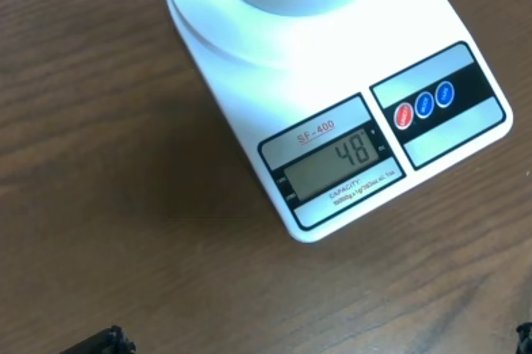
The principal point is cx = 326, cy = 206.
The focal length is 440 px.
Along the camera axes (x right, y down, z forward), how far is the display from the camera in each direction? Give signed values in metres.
0.012, -0.028, 0.249
